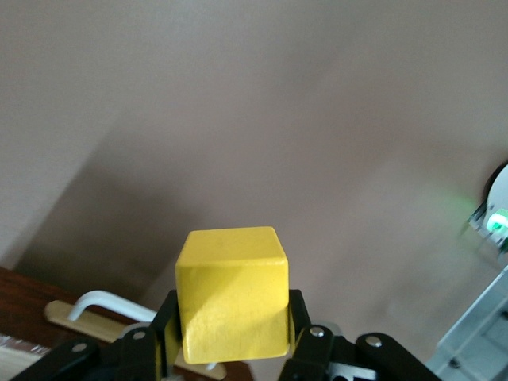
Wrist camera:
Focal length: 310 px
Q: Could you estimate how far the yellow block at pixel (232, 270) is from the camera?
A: 13.1 cm
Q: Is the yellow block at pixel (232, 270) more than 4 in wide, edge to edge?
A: nope
